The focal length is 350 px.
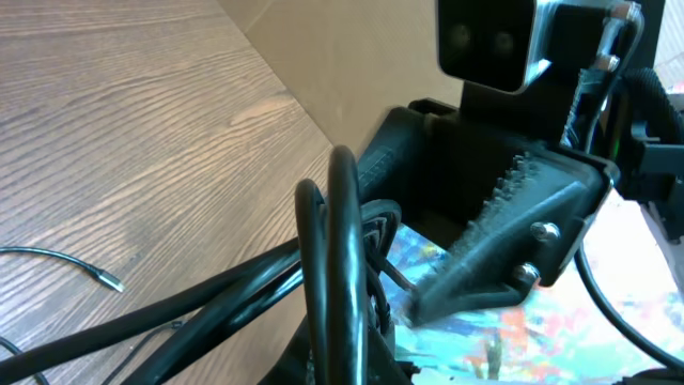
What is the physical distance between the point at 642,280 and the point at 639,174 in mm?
888

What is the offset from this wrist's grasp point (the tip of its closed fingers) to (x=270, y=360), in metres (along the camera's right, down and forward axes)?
(-0.096, 0.192, 0.370)

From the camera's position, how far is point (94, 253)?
1.198ft

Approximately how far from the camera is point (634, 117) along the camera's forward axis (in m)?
0.182

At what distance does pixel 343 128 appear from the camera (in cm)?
84.3

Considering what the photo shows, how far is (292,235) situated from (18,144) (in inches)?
14.77

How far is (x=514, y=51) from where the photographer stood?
131 millimetres

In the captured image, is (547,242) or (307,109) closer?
(547,242)

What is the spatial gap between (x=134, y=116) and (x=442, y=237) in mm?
472

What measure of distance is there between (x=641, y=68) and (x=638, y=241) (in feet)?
2.715

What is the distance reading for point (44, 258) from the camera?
33.1 centimetres

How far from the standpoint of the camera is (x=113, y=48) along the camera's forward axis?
0.504m

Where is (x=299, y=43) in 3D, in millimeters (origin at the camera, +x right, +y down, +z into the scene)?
(-96, -333, 771)

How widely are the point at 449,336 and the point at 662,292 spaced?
21.93 inches

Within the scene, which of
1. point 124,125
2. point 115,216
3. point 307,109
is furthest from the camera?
point 307,109

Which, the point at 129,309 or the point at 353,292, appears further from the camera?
the point at 129,309

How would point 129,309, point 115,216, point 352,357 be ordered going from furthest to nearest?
point 115,216 > point 129,309 > point 352,357

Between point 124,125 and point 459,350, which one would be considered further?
point 459,350

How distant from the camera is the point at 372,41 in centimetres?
72.6

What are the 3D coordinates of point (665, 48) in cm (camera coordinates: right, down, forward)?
(55.5, -24.9, 59.4)

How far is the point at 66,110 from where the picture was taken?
0.412 meters

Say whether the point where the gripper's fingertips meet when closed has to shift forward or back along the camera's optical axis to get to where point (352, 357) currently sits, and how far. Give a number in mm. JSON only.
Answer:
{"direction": "back", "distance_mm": 32}

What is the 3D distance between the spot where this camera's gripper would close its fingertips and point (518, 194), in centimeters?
8.1

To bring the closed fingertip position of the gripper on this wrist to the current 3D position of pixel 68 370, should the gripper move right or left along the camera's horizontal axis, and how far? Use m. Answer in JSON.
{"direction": "left", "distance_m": 0.244}

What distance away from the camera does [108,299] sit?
0.356 meters

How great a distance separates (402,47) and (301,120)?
272mm

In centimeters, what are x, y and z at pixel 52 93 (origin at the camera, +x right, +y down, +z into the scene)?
(-34.5, -11.8, 40.9)
